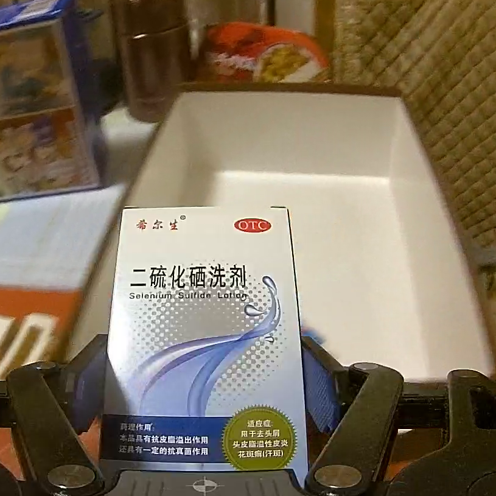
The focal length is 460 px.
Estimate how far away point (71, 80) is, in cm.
44.0
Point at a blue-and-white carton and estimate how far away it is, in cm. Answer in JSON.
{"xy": [203, 387], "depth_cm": 12.1}
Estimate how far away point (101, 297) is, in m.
0.28
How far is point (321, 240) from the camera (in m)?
0.45
